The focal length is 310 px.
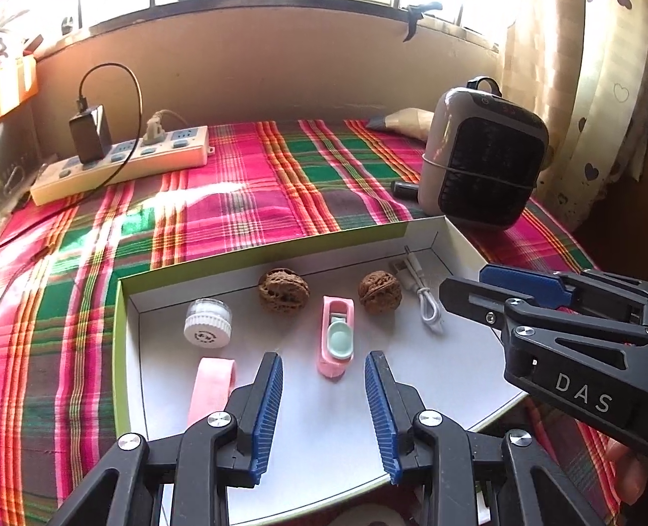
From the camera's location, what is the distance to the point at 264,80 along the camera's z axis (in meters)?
0.45

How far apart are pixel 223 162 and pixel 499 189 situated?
0.30m

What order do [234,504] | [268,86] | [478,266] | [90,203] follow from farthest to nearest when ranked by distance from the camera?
[268,86] → [90,203] → [478,266] → [234,504]

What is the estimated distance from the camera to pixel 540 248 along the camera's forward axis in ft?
0.93

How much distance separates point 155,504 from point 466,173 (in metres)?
0.28

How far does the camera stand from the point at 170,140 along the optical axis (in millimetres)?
318

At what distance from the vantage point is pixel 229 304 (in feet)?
0.63

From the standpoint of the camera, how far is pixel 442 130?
0.745 ft

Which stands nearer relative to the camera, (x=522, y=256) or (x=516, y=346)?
(x=516, y=346)

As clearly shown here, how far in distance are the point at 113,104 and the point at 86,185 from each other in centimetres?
21.4

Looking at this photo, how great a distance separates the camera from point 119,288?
15.1 centimetres

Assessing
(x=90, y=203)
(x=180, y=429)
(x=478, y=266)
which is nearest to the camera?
(x=180, y=429)

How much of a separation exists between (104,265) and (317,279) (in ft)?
0.58

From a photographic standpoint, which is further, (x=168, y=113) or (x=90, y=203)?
(x=168, y=113)

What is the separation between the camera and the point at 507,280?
0.15m

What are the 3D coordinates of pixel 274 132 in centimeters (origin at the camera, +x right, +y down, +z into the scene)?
(-7.0, -18.8, 40.9)

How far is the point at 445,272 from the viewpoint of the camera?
234 mm

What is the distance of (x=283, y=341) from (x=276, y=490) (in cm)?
8.7

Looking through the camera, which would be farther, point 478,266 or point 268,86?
point 268,86

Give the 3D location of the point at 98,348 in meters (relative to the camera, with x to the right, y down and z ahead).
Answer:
(-0.149, 0.054, 0.156)

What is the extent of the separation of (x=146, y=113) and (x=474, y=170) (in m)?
0.50

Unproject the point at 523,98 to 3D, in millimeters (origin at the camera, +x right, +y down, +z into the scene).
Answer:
(345, -293, 391)

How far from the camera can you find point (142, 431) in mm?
120
